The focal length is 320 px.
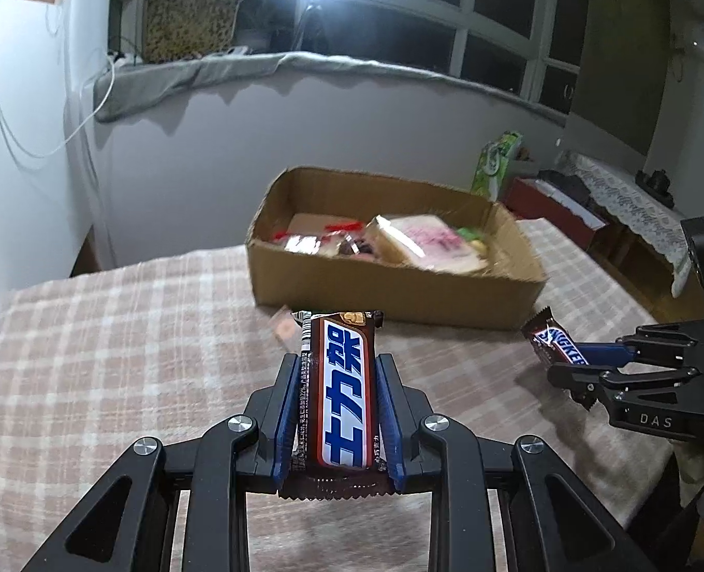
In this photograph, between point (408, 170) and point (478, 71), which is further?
point (478, 71)

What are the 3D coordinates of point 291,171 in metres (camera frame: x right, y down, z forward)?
(-0.068, -0.131, 0.343)

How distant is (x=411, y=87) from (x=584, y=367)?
0.750 m

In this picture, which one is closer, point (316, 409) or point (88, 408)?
point (316, 409)

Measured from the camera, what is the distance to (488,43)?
1348 mm

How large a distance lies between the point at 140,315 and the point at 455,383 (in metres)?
0.268

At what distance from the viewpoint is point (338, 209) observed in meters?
0.376

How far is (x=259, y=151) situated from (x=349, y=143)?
21.9cm

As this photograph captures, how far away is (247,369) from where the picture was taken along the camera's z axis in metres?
0.216

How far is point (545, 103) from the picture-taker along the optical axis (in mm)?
1655

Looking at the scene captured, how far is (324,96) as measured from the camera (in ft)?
2.024

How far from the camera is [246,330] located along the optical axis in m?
0.243

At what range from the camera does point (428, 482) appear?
6.6cm

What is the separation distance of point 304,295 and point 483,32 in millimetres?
1947

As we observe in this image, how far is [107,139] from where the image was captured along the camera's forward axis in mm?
462

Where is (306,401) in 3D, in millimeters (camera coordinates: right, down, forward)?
(-14, 36, 95)

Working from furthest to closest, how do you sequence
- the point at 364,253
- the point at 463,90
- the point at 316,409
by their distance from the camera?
the point at 463,90 > the point at 364,253 > the point at 316,409

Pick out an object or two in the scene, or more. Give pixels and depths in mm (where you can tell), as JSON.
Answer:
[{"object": "red box", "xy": [577, 211]}, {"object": "green bag", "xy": [495, 165], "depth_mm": 870}]
